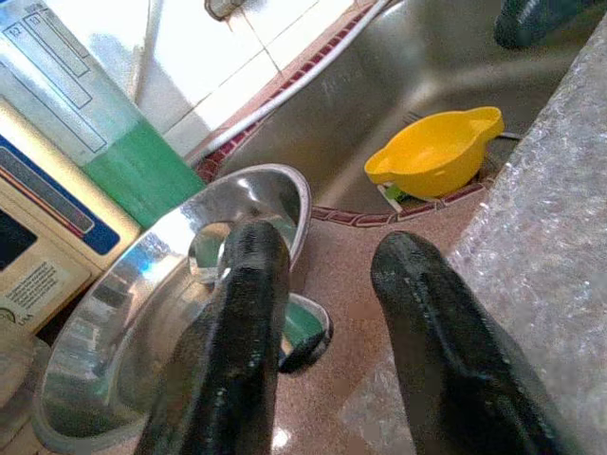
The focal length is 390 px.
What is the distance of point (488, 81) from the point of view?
0.494 meters

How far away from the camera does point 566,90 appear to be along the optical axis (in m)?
0.145

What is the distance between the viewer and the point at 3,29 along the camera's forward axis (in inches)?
8.52

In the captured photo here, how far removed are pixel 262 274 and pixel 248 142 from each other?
14.38 inches

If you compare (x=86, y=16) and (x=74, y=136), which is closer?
(x=74, y=136)

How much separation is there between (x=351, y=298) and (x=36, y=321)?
219 millimetres

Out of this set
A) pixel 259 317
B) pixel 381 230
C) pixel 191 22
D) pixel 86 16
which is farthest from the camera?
pixel 191 22

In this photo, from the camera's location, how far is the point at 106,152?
0.838 ft

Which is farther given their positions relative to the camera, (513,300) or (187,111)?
(187,111)

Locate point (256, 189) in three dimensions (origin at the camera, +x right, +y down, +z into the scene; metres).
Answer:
(-0.030, -0.023, 0.232)

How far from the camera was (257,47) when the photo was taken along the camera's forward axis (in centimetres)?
51.2

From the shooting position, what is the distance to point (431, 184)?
1.260ft

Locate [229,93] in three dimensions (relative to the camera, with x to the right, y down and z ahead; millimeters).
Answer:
(-101, -174, 496)

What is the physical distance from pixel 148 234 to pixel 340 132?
0.311 metres

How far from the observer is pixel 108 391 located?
0.185 m

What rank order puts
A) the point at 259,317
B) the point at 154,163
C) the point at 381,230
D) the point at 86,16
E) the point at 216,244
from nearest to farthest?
the point at 259,317, the point at 381,230, the point at 216,244, the point at 154,163, the point at 86,16

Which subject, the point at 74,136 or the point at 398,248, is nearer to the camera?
the point at 398,248

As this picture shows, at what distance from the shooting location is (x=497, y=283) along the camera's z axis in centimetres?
10.8

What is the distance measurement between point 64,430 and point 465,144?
39.1 centimetres

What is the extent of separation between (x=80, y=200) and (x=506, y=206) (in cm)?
25.5

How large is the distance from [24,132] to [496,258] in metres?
0.268

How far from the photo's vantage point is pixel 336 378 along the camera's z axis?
0.440 feet

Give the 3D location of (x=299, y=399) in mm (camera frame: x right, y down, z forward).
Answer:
(-3, 62, 136)
